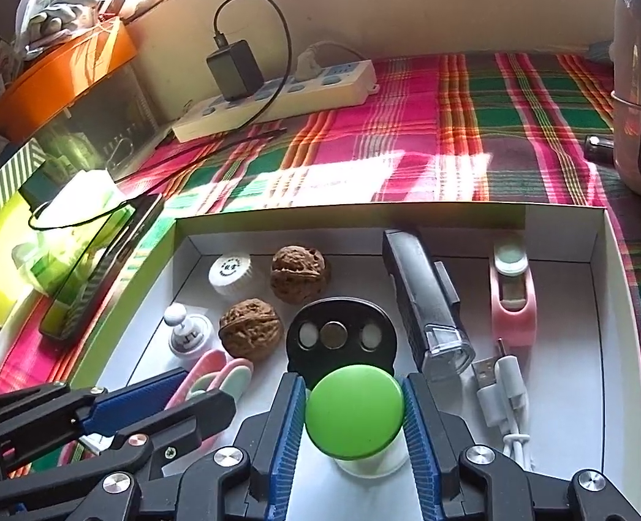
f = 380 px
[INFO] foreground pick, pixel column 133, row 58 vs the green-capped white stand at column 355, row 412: The green-capped white stand at column 355, row 412
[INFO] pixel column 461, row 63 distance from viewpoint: 37 cm
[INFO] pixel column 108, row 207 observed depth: 34 cm
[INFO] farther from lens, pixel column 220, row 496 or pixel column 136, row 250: Pixel column 136, row 250
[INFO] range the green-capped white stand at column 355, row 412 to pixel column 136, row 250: 26 cm
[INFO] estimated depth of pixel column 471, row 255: 17 cm
